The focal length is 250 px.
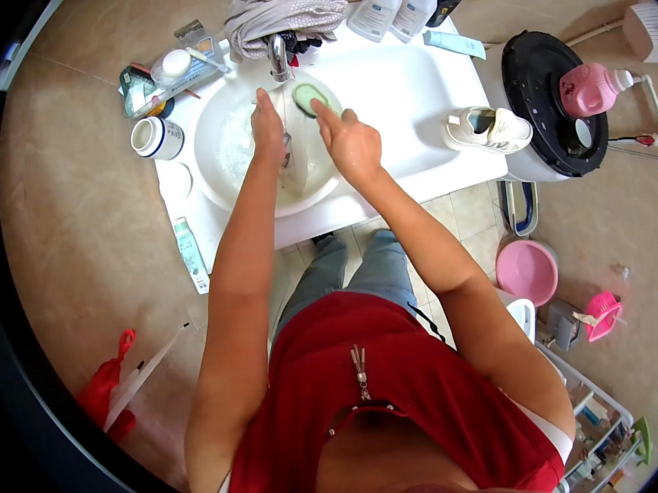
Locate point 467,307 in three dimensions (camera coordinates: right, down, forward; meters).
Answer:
(0.172, 0.080, 0.277)

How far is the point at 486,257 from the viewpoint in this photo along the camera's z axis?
1406 mm

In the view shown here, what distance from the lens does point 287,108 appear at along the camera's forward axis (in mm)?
382

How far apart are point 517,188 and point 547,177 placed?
0.711 metres

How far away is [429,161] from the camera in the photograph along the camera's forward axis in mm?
601

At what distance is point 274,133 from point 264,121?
2.6cm

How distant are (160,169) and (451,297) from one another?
0.637 metres

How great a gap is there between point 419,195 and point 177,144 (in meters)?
0.578

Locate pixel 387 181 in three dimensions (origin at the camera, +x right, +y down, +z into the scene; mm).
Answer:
(85, -94, 353)

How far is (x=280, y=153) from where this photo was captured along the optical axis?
0.389 metres

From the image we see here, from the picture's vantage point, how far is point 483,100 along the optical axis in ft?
1.460

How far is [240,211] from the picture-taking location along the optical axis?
349 millimetres

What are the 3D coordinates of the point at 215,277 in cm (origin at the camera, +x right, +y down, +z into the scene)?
(-15.8, 4.4, 32.4)

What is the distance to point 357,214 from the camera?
20.40 inches

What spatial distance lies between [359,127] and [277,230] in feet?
0.952

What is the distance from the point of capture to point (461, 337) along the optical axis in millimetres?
269

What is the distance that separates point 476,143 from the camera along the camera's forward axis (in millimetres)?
431

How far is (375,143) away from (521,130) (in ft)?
1.289
